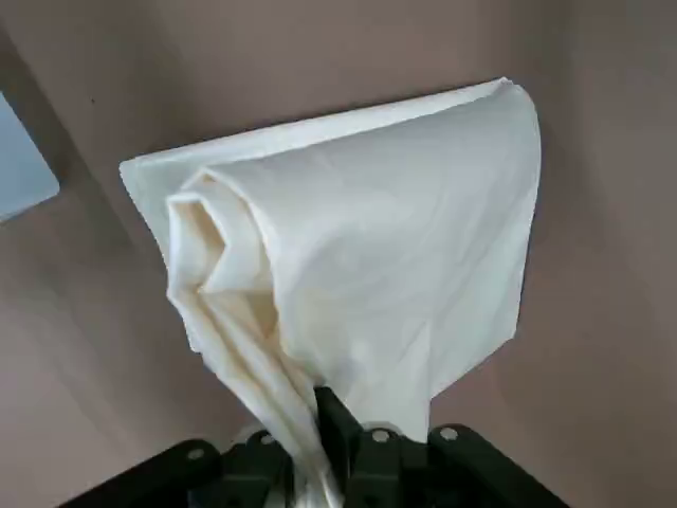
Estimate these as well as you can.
What is the depth value of point (458, 356)? 400 mm
What is the depth value of point (357, 302)? 224 mm
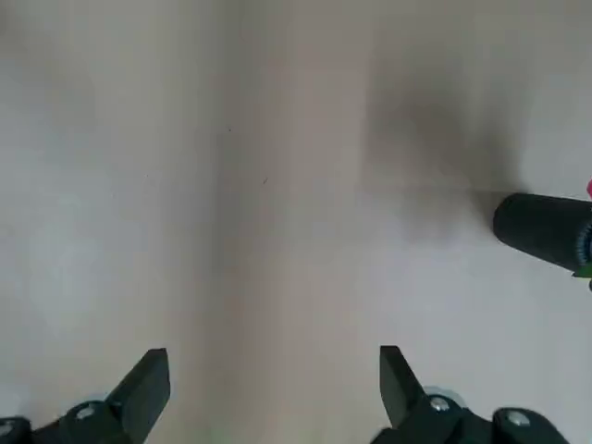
What is the depth value of point (363, 249)? 633 mm
What is the depth value of point (445, 41)? 577 mm
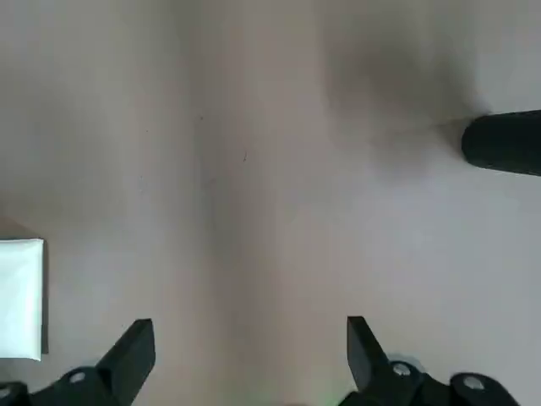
What is the depth value of point (204, 391)? 691 mm
What is the depth value of point (495, 277)? 669 mm
